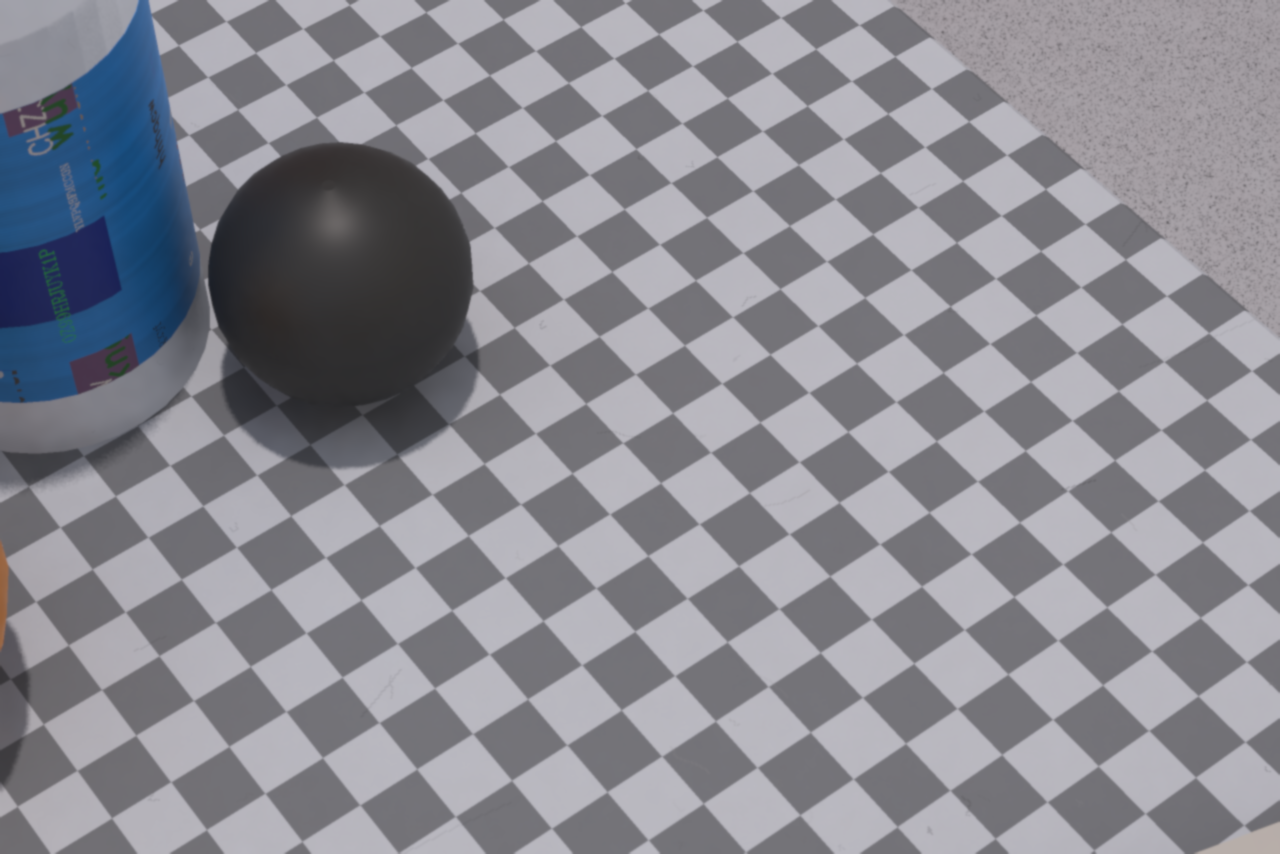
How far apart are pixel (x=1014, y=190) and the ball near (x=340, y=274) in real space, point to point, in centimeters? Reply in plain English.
About 14.2cm apart.
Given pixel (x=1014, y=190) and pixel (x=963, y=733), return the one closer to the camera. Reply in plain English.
Pixel (x=963, y=733), it seems.
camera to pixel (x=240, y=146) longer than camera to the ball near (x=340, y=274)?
yes
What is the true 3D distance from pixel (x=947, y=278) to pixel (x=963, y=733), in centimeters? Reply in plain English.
My estimate is 10.1cm.
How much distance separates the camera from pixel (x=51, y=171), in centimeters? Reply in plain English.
46.6cm from the camera.
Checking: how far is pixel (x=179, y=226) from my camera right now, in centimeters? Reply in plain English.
Pixel (x=179, y=226) sits about 50.7cm away.
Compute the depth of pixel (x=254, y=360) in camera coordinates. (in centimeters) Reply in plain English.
It's 50.3cm away.
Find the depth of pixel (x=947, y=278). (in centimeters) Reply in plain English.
Roughly 54.3cm from the viewpoint.
